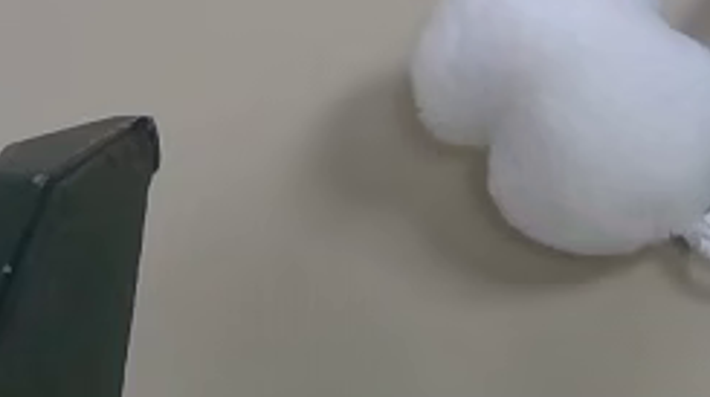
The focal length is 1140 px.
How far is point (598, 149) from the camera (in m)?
0.19
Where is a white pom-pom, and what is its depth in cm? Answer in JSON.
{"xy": [612, 126], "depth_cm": 19.4}
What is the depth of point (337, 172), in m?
0.23
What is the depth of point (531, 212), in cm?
20.4
